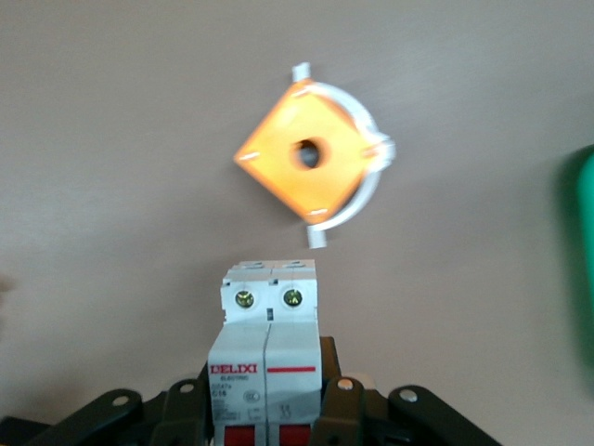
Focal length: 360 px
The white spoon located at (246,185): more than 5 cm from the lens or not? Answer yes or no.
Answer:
There isn't a white spoon in this view.
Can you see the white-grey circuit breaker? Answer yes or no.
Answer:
yes
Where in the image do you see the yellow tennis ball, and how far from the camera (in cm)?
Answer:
There isn't a yellow tennis ball in this view.
